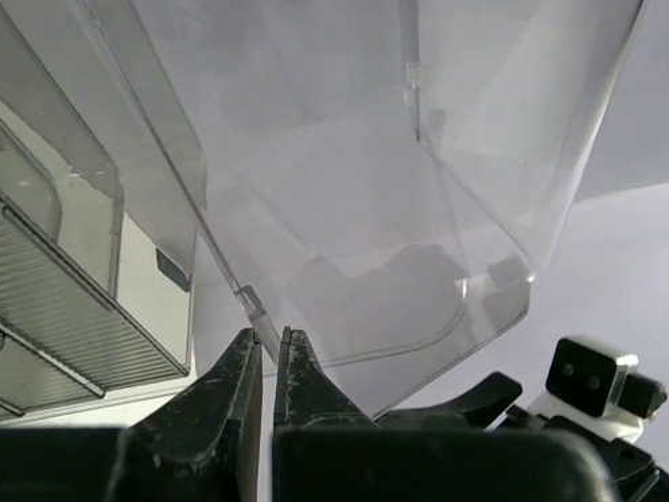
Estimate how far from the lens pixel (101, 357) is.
27.1 cm
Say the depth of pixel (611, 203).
83.8 cm
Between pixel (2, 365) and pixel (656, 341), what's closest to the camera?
pixel (2, 365)
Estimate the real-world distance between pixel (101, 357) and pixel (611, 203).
79.6 cm
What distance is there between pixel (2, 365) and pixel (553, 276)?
73.1 cm
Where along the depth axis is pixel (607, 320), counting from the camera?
76.2 cm
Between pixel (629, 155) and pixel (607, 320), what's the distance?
23.0 cm
